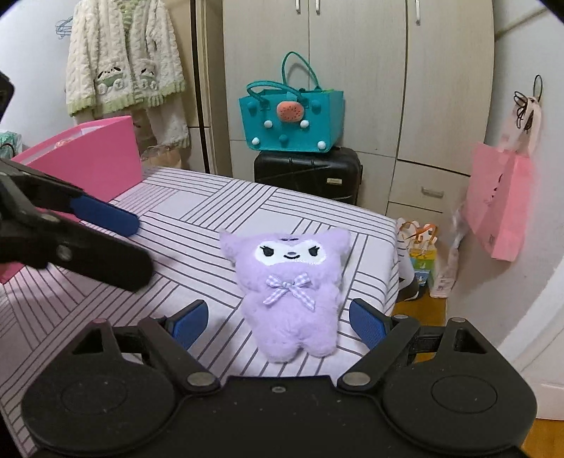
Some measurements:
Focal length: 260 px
Query: Looking at this photo, what's the depth of the point at (350, 85)? Give it in mm. Use a full sentence.
Result: The picture puts the point at (350, 85) at a depth of 767 millimeters.
Query: What's farther from the viewpoint: the striped bed @ (176, 226) or the teal handbag @ (293, 123)? Use a full sentence.
Result: Of the striped bed @ (176, 226) and the teal handbag @ (293, 123), the camera is farther from the teal handbag.
Query: From this vantage point, how far off is the black suitcase @ (310, 173)? Give it in mm. Use a full sentence.
Result: The distance from the camera to the black suitcase @ (310, 173) is 788 millimeters.
Query: Tell me how far into the scene the purple plush toy @ (293, 292) sits, measured from the camera. Give it in mm. Use a full sentence.
Result: Along the camera's viewing axis, the purple plush toy @ (293, 292) is 149 millimeters out.
Query: Check if the point at (171, 245) is closer to camera than the point at (467, 331).
Result: no
Query: how far apart the striped bed @ (176, 226) and the black suitcase @ (310, 173)
Give it in mm. Use a full sentence.
Result: The distance of the striped bed @ (176, 226) from the black suitcase @ (310, 173) is about 597 millimeters.
Query: what depth is the point at (388, 276) at
Give it in mm. Use a full sentence.
Result: The estimated depth of the point at (388, 276) from the camera is 211 millimeters.
Query: which is nearer, the point at (501, 217) or the point at (358, 226)
Use a full sentence.
Result: Of the point at (358, 226) and the point at (501, 217), the one nearer the lens is the point at (358, 226).
